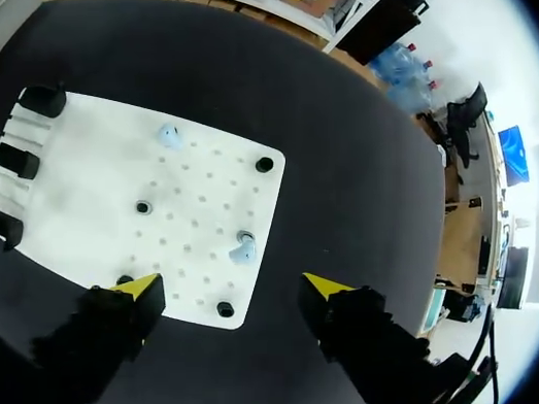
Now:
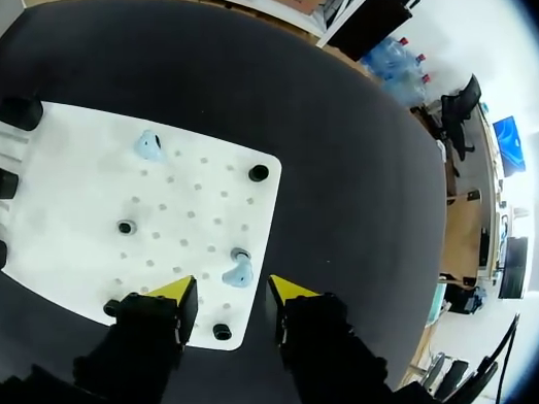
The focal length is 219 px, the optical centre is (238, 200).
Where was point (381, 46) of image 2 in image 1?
[389, 52]
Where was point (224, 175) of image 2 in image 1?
[234, 166]
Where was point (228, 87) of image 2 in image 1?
[239, 87]
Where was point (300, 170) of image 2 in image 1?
[303, 166]
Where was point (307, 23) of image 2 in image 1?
[317, 26]
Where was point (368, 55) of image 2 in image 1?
[376, 59]
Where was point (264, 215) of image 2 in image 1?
[268, 203]
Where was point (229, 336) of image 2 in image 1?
[231, 313]
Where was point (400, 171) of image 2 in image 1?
[398, 172]
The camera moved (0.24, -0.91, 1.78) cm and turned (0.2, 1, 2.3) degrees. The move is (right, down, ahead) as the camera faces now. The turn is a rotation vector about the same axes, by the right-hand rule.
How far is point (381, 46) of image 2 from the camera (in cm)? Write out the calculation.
Same point in image 1: (389, 52)
Lens distortion: too large to triangulate
Depth ≈ 106.0 cm
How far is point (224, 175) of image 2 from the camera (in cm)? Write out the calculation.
Same point in image 1: (234, 166)
Lens distortion: small
With the camera's turn undone = (234, 166) rotated by (-0.2, -1, -2.3) degrees = (229, 167)
Shift in y = 167 − 175 = -8 px, too small to triangulate
Depth ≈ 15.6 cm
